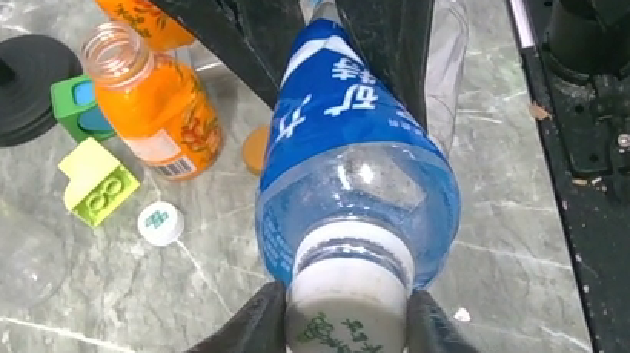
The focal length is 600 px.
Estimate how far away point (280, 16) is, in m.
0.214
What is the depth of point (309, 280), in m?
0.138
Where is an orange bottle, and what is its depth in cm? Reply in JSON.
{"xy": [123, 5], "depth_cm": 45.0}
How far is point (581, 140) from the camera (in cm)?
40.3
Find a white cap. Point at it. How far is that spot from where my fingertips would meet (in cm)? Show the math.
Where the fingertips would meet: at (352, 304), depth ≈ 14.9 cm
White cap: at (160, 220), depth ≈ 42.4 cm
Ahead = object depth - fingertip depth = 42.4 - 14.9 = 27.5 cm
Right of the fingertips ≈ -14.6 cm
Down from the fingertips ≈ -2.6 cm
Total distance = √(ahead² + right² + down²) = √(27.5² + (-14.6)² + (-2.6)²) = 31.2 cm
